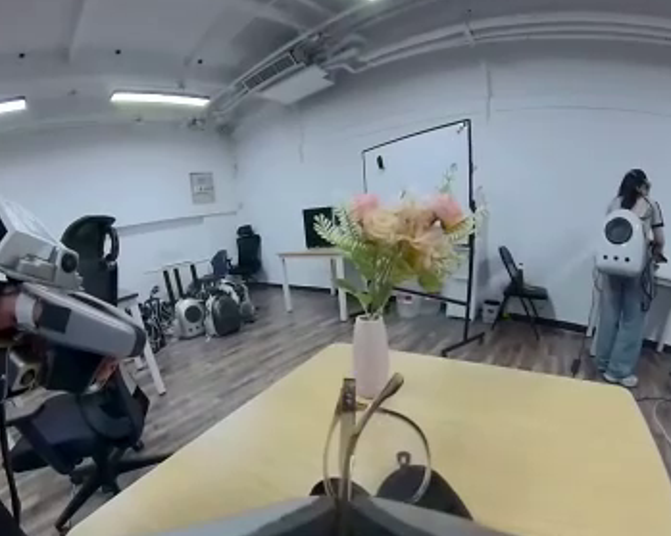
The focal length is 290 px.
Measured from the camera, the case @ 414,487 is 0.20 metres away.
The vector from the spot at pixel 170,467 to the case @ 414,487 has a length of 0.31 metres.
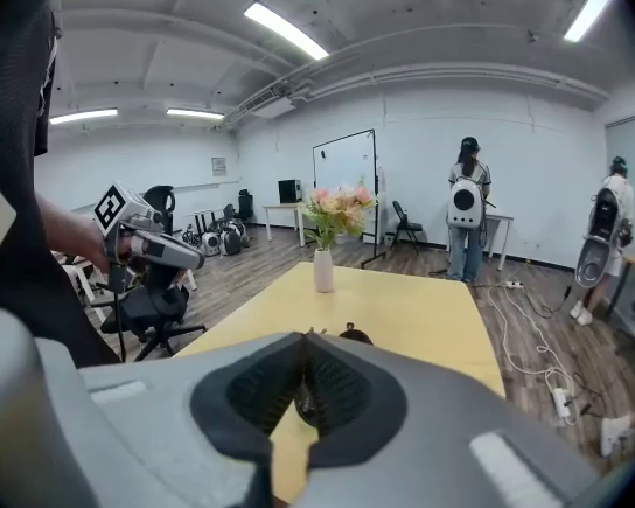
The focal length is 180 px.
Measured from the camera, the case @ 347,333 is 0.33 metres away.
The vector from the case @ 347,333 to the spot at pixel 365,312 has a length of 0.12 metres.
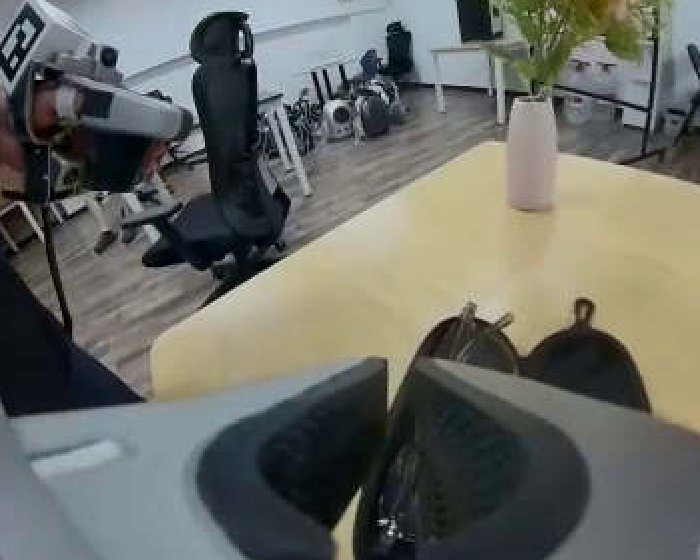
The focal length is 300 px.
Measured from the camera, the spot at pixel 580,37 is 0.14 metres away.
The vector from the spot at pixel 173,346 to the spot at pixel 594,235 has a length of 0.46 metres.
